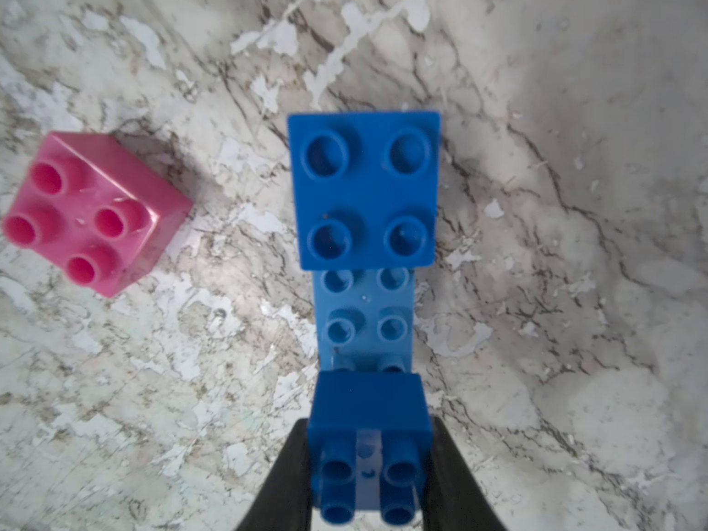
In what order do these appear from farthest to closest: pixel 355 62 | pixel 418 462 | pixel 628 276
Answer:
pixel 628 276 → pixel 355 62 → pixel 418 462

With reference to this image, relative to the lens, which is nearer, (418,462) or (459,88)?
(418,462)

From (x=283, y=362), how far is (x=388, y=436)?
0.208 feet

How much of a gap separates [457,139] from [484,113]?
11 millimetres

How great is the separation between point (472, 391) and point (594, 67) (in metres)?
0.117

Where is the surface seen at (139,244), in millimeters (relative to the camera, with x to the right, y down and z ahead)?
(-61, -5, 89)

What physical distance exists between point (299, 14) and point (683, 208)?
0.145m

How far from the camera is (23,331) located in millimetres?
117

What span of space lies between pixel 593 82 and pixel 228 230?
12.7 centimetres

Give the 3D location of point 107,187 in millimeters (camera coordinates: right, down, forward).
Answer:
(-66, -19, 83)

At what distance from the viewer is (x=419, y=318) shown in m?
0.120

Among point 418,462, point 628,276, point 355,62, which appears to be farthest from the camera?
point 628,276

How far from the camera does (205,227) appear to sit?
107 millimetres

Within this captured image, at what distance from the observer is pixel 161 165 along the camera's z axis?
10.0cm

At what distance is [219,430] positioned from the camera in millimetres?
135

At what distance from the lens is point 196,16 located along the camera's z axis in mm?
87

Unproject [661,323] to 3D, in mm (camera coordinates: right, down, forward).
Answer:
(127, 23, 125)

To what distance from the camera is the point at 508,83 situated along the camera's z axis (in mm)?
95

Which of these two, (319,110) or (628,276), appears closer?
(319,110)

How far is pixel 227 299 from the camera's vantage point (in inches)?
4.54

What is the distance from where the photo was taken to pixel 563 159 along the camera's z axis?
103 mm

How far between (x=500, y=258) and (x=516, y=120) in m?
0.044

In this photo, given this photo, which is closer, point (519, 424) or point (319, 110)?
point (319, 110)
